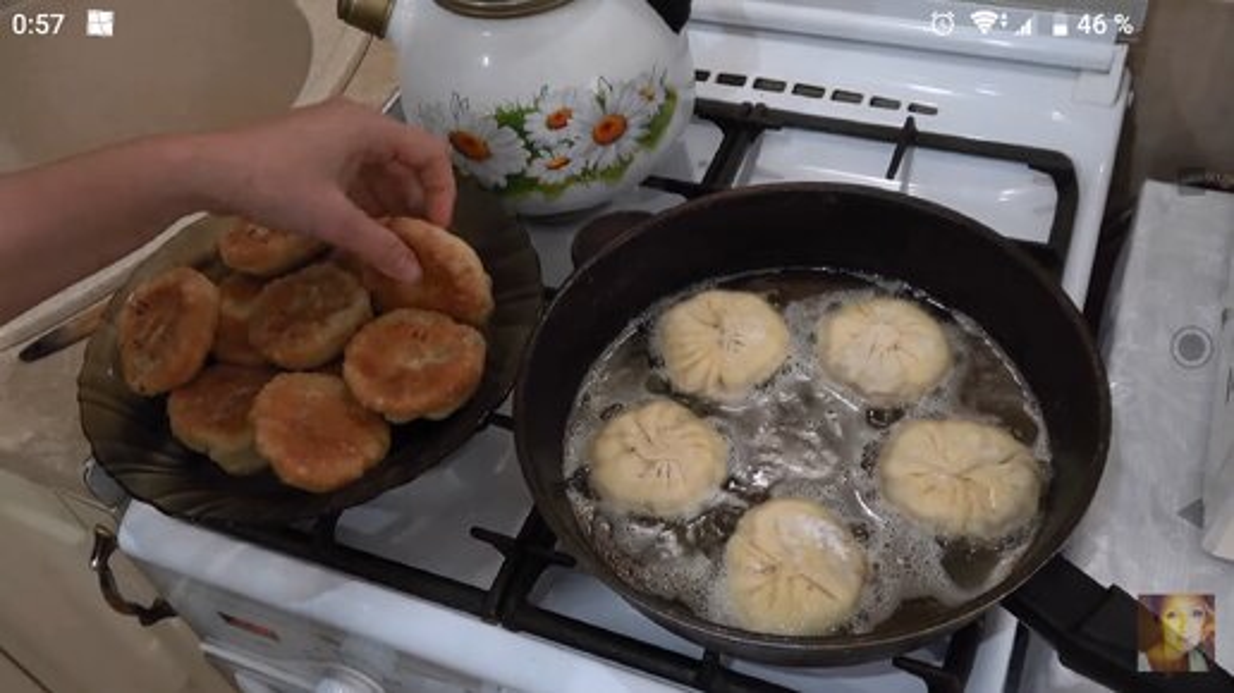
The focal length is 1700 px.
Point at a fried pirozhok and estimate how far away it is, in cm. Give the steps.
Pixel: (414, 364)
Endpoints: (343, 371), (484, 357)
Size in pixels = √((484 - 343)² + (371 - 357)²) = 142 px
True size ≈ 6.9 cm
Depth = focal length · true size / size in pixels = 1700 · 6.9 / 142 = 82.6 cm
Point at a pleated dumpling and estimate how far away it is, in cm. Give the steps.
Pixel: (960, 479)
Endpoints: (878, 457), (1039, 498)
Size in pixels = √((1039 - 878)² + (498 - 457)²) = 166 px
True size ≈ 7.7 cm
Depth = focal length · true size / size in pixels = 1700 · 7.7 / 166 = 78.9 cm
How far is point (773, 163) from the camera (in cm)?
96.9
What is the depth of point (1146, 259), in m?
0.917
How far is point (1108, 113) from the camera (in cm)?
94.7
